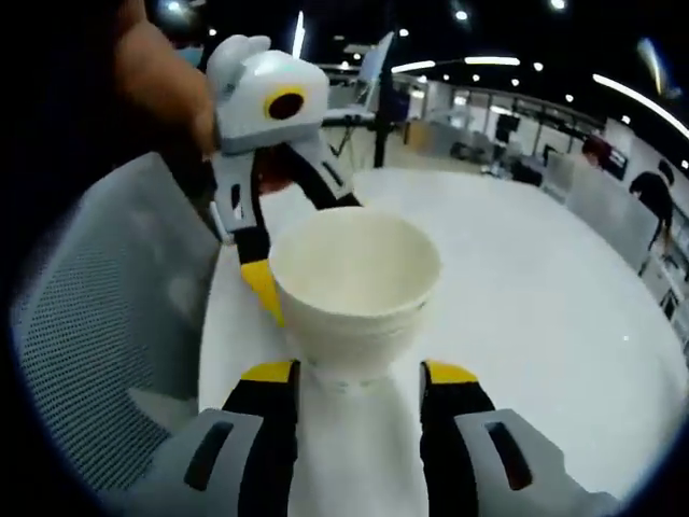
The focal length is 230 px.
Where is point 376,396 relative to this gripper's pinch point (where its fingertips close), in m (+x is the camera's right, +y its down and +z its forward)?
(0.004, 0.044, 0.019)

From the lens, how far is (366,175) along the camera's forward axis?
540mm

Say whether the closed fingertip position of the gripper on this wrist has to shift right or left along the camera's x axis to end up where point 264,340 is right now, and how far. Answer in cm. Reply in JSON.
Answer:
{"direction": "left", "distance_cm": 8.9}

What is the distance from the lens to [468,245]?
0.320 meters

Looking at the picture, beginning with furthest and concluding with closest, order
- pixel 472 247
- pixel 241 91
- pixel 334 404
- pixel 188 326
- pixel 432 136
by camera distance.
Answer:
pixel 432 136, pixel 472 247, pixel 188 326, pixel 334 404, pixel 241 91

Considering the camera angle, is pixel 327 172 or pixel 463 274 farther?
pixel 463 274

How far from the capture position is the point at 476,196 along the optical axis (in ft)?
1.687

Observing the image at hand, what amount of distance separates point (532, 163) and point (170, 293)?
16.805 feet

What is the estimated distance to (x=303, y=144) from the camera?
0.499 ft

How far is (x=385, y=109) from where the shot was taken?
1.946 ft

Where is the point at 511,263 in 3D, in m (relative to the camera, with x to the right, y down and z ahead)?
(0.243, 0.002, 0.295)

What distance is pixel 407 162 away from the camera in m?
3.894

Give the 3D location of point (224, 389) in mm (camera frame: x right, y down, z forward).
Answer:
(-102, 99, 135)

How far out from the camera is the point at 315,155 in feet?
0.517

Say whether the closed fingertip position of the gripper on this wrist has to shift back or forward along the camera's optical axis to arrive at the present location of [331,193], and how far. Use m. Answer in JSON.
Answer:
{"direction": "forward", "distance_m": 0.037}

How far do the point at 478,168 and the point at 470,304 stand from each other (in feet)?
17.926

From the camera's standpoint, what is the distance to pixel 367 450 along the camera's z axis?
4.46 inches

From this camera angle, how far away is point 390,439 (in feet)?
0.394

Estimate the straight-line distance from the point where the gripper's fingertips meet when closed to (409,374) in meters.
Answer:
0.058

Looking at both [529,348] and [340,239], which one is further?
[529,348]

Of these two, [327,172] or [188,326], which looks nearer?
[327,172]

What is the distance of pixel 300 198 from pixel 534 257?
443mm

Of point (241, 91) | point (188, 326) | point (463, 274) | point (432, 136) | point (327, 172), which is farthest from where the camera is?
point (432, 136)

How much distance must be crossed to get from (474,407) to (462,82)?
22.462 ft

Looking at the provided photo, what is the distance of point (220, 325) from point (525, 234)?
0.540 metres

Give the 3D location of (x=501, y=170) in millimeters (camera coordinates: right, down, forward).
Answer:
(3105, -1947, 3872)

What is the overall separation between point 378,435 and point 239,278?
8.17 inches
